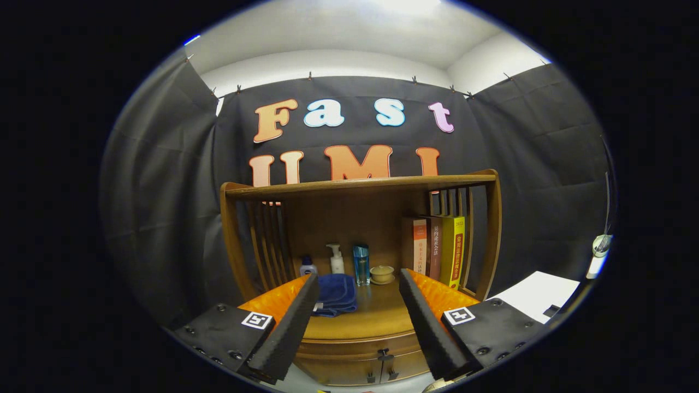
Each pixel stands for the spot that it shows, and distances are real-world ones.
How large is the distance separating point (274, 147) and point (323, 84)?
62.8 centimetres

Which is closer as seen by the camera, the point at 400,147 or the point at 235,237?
the point at 235,237

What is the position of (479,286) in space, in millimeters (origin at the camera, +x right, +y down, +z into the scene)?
(327, 246, 327)

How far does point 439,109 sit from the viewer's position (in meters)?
1.034

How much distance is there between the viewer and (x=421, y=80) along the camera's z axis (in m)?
1.085

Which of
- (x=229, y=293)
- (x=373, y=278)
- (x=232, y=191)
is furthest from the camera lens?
(x=229, y=293)

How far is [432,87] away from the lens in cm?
106.1

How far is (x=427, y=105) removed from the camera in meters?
1.022

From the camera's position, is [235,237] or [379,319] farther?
[379,319]

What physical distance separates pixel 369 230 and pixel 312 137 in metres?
0.625

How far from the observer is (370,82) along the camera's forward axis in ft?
3.228

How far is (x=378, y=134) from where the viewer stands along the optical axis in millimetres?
927

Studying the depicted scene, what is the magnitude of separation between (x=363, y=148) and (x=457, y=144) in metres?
0.685

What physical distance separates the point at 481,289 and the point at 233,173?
3.878ft

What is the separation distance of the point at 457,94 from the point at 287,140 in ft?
4.921

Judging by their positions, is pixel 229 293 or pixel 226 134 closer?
pixel 229 293

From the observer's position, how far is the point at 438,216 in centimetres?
49.9

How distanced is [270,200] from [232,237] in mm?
179

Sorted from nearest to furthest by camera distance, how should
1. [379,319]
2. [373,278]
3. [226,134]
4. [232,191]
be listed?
1. [232,191]
2. [379,319]
3. [373,278]
4. [226,134]

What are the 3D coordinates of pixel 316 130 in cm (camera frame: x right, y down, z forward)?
(-20.1, -45.3, 88.0)

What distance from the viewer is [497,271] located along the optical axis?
2.778 feet

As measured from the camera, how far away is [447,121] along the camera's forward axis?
3.377ft

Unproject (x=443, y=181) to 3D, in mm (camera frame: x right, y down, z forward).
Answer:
(170, -48, 306)
